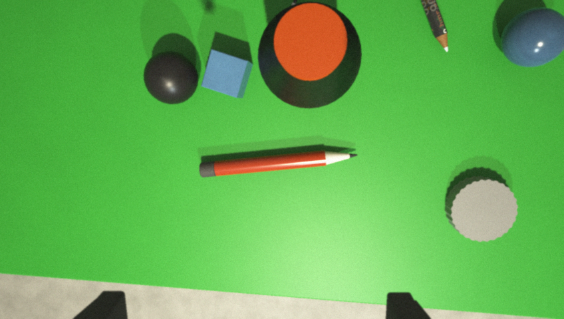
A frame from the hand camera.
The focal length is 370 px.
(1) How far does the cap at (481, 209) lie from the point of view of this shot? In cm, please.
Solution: 30.9 centimeters
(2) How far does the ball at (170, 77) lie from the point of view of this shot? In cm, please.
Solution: 28.1 centimeters
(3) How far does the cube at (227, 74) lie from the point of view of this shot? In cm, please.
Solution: 28.9 centimeters
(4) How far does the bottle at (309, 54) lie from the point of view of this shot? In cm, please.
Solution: 15.3 centimeters
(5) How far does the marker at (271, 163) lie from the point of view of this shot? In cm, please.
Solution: 31.5 centimeters
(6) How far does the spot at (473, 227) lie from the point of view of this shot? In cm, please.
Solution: 31.1 centimeters
